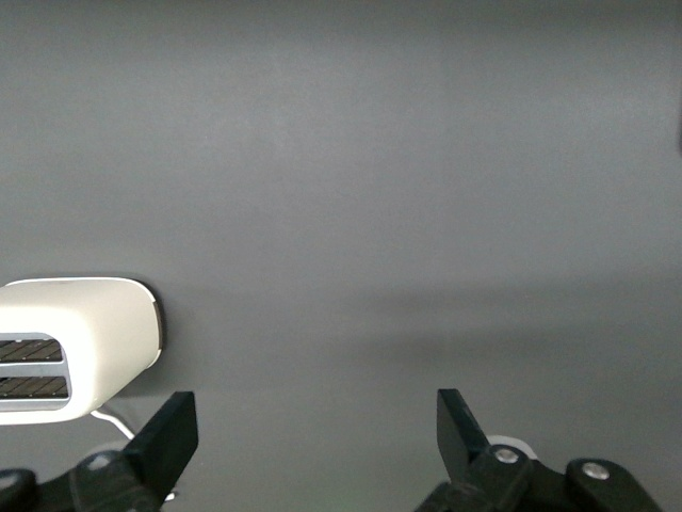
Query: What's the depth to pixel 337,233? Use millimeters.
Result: Maybe 560 mm.
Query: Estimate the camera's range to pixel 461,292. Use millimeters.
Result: It's about 570 mm away.
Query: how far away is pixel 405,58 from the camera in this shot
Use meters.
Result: Depth: 0.520 m.
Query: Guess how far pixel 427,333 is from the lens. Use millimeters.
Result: Somewhere near 581 mm.
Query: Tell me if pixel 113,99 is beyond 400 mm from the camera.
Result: Yes
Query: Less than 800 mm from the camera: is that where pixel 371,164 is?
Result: Yes
